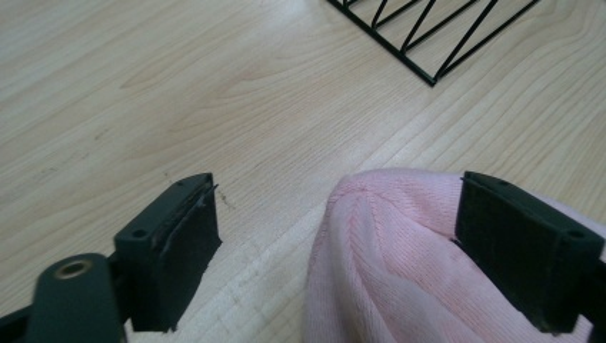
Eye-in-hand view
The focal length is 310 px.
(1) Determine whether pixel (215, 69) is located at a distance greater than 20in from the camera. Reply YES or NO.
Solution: NO.
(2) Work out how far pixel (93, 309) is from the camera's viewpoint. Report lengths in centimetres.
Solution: 5.1
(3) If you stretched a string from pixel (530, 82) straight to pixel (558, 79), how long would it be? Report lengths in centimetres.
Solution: 2.0
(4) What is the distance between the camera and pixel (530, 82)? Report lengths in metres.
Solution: 0.219
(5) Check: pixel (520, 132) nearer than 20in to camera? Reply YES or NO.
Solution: YES.
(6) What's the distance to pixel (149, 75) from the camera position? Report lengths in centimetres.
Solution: 22.8
